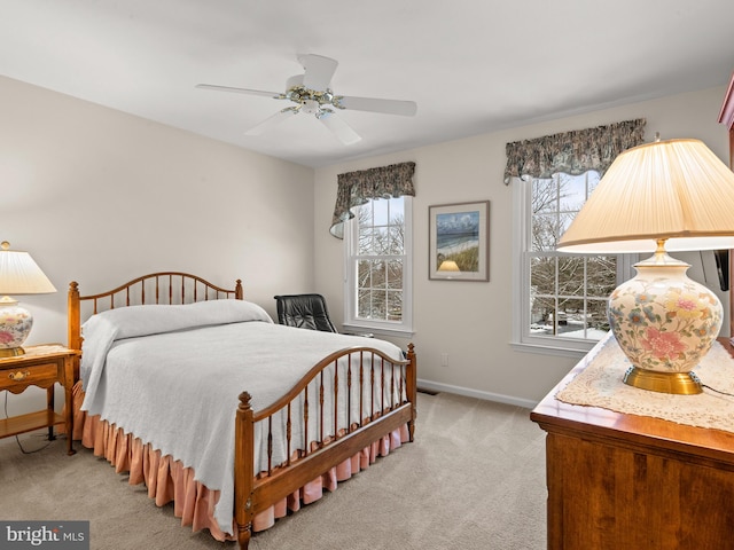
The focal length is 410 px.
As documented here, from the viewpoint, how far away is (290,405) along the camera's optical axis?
2047 millimetres

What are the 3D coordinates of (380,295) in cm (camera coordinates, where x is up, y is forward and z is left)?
(-23, 479, -15)

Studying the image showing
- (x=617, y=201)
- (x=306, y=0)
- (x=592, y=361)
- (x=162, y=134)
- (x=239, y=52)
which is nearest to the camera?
(x=617, y=201)

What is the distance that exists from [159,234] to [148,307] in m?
0.86

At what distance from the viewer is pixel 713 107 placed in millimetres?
2898

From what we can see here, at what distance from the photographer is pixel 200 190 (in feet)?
13.3

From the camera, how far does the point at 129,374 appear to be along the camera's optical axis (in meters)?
2.46

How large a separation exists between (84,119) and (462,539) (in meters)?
3.88

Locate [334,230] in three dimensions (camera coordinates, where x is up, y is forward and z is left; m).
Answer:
(0.54, 4.98, 0.40)

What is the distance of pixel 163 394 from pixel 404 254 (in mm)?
2899

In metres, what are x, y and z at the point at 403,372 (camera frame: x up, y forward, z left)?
(-0.70, 2.95, -0.26)

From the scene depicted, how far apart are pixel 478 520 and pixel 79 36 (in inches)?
133

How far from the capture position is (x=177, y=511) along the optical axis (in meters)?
2.05

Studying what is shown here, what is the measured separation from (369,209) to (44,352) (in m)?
3.31

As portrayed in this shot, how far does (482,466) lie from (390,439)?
0.61 meters

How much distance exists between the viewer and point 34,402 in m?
3.08

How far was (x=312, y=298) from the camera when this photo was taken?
468cm

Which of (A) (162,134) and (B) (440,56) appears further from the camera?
(A) (162,134)

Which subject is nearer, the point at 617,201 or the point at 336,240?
the point at 617,201

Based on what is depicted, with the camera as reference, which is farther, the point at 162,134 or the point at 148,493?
the point at 162,134

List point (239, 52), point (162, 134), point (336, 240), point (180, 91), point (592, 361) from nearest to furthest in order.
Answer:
point (592, 361), point (239, 52), point (180, 91), point (162, 134), point (336, 240)

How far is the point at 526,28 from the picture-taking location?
2217 mm

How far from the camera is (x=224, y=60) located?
8.41 feet
